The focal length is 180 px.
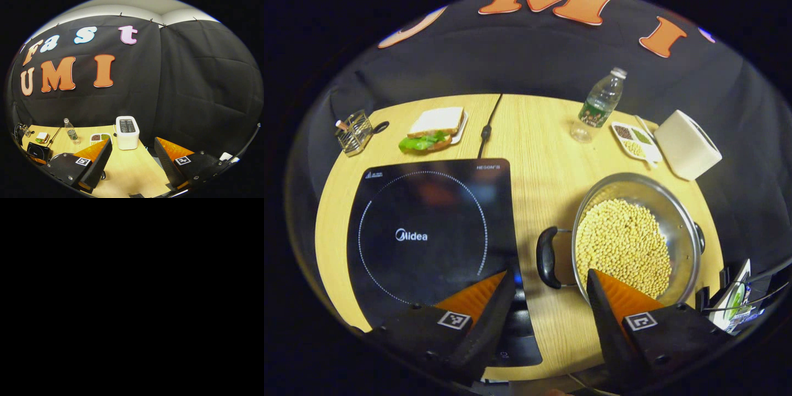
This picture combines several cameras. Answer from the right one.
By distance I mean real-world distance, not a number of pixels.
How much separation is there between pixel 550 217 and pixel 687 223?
26.5 centimetres

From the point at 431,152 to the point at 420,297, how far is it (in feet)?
0.919

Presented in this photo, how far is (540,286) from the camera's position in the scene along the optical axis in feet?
0.684

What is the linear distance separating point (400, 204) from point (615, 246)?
1.067 ft

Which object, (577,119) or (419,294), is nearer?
(419,294)

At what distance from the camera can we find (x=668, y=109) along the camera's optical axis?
0.455 m

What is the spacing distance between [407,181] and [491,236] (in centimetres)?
15.3

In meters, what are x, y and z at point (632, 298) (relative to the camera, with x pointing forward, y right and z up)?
(0.081, 0.065, -0.074)

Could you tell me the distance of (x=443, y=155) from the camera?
0.976ft

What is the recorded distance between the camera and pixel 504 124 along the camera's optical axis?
36.3 cm

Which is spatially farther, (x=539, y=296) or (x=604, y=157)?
(x=604, y=157)

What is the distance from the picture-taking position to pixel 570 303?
199 millimetres

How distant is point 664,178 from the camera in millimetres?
366

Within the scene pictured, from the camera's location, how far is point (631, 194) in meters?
0.278

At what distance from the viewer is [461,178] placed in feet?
0.736

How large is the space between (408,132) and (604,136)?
1.492 feet

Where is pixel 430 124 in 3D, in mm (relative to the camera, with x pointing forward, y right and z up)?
(282, -199, 162)

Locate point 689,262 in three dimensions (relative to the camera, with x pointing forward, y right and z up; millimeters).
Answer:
(196, 287, -134)

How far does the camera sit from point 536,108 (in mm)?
418

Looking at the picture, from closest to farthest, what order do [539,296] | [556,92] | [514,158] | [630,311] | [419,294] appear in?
[630,311]
[419,294]
[539,296]
[514,158]
[556,92]

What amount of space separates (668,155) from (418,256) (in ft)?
2.098

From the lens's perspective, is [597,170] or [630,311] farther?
[597,170]

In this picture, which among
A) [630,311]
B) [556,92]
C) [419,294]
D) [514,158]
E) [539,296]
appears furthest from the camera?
[556,92]
